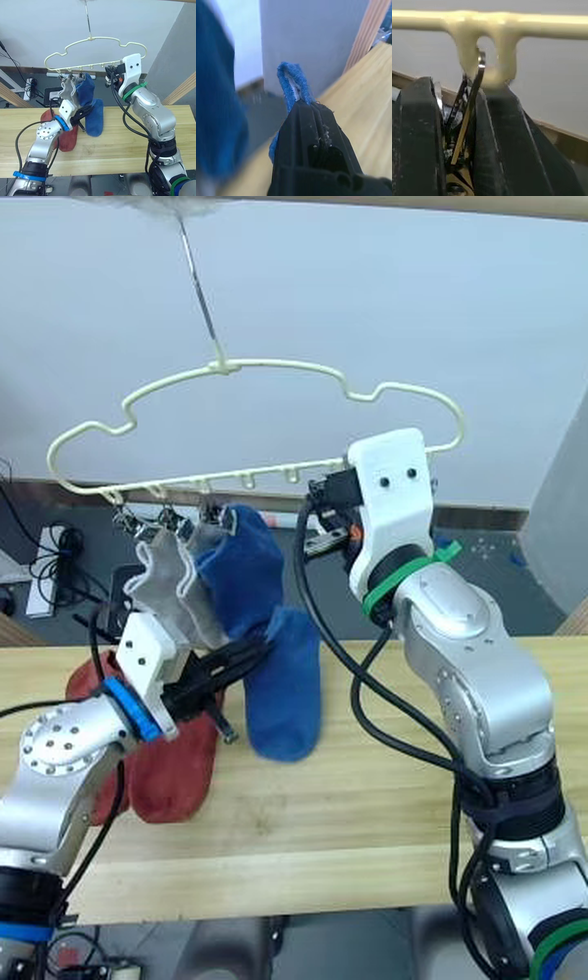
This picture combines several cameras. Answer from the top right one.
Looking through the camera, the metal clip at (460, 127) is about 3.4 in away.
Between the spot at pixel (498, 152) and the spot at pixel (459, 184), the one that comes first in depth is the spot at pixel (498, 152).
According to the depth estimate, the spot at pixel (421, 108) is 3.1 in from the camera.
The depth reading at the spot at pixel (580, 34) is 2.6 in.
